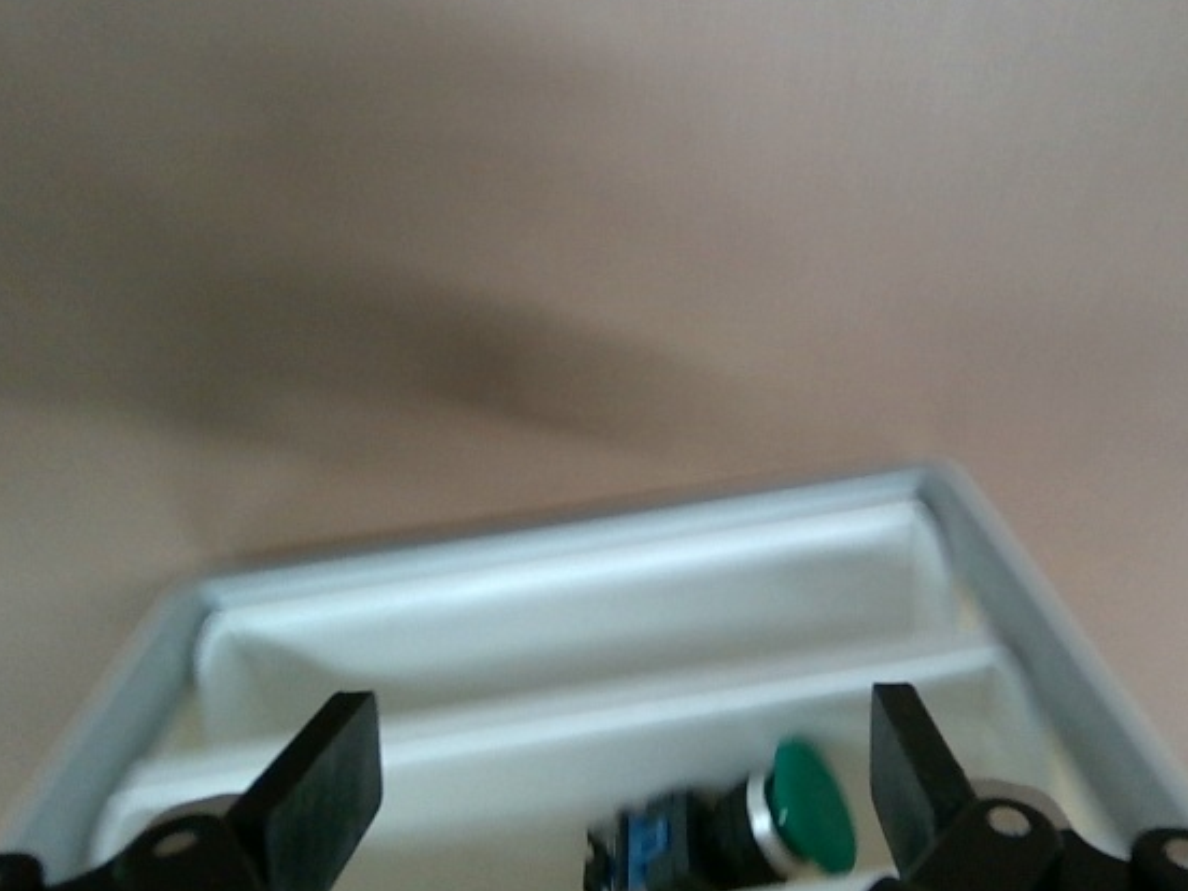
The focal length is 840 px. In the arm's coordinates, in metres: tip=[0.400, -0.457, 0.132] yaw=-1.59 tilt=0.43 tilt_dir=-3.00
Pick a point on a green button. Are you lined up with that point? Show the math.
Green button: pixel (808, 801)
Spot straight below the gripper: (619, 375)
Gap right in the picture ≈ 0.047 m
Gap up in the picture ≈ -0.080 m
Picture right, in the arm's axes = (cos(yaw), sin(yaw)) = (cos(-1.59), sin(-1.59)) = (-0.019, -1.000)
Picture up, in the arm's axes = (-sin(yaw), cos(yaw)) = (1.000, -0.019)
Move = gap right × picture right + gap up × picture up = 0.047 × (-0.019, -1.000) + (-0.080) × (1.000, -0.019) = (-0.081, -0.045) m
Target = tip + move = (0.400, -0.457) + (-0.081, -0.045) = (0.319, -0.502) m
Distance to move = √((-0.081)² + (-0.045)²) = 0.093 m
Lined up (within 0.02 m)? 0.093 ≥ 0.02, so no
